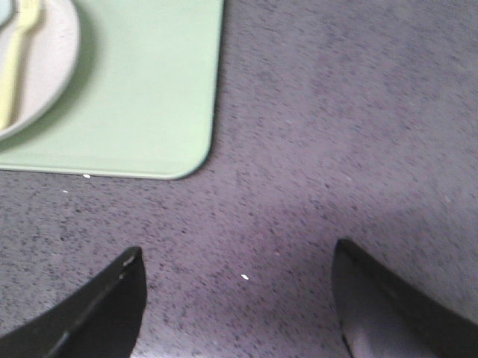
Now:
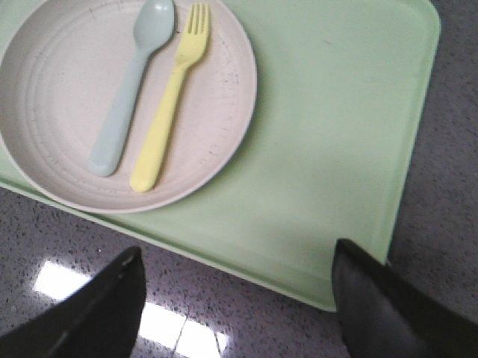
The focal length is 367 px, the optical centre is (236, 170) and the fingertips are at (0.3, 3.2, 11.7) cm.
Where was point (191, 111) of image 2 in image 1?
[37, 65]
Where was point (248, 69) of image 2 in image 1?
[73, 19]
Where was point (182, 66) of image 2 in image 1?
[19, 32]
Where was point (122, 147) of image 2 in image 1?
out of view
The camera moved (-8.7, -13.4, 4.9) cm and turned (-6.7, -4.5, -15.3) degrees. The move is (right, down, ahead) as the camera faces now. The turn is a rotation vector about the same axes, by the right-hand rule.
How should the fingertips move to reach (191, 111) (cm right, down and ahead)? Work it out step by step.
Same point in image 1: (37, 65)
Lens distortion: small
Without the rotation = (37, 65) rotated by (6.7, 4.5, 15.3) degrees = (104, -25)
Disparity in y = -25 - 111 = -136 px
Pixels from centre = -25 - 170 = -195 px
Depth = (focal length * move down - pixels from centre * move ahead) / disparity = (367 * (-13.4) - (-195) * 4.9) / (-136) = (-4917.8 - (-955.5)) / (-136) = -3962.3 / (-136) = 29.1 cm
Right of the camera = (x - centre x) * depth / focal length = (191 - 236) * 29.1 / 367 = -3.6 cm
Down from the camera = (y - centre y) * depth / focal length = (111 - 170) * 29.1 / 367 = -4.7 cm
From the fingertips = (right, down, depth) - fingertips = (-3.6, -4.7, 29.1) - (0.3, 3.2, 11.7) = (-3.9, -7.9, 17.4) cm
Between the fingers? no
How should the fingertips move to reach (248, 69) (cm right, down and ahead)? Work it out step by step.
Same point in image 1: (73, 19)
Lens distortion: small
Without the rotation = (73, 19) rotated by (6.7, 4.5, 15.3) degrees = (149, -65)
Disparity in y = -65 - 69 = -134 px
Pixels from centre = -65 - 170 = -235 px
Depth = (focal length * move down - pixels from centre * move ahead) / disparity = (367 * (-13.4) - (-235) * 4.9) / (-134) = (-4917.8 - (-1151.5)) / (-134) = -3766.3 / (-134) = 28.1 cm
Right of the camera = (x - centre x) * depth / focal length = (248 - 236) * 28.1 / 367 = 0.9 cm
Down from the camera = (y - centre y) * depth / focal length = (69 - 170) * 28.1 / 367 = -7.7 cm
From the fingertips = (right, down, depth) - fingertips = (0.9, -7.7, 28.1) - (0.3, 3.2, 11.7) = (0.6, -10.9, 16.4) cm
Between the fingers? no
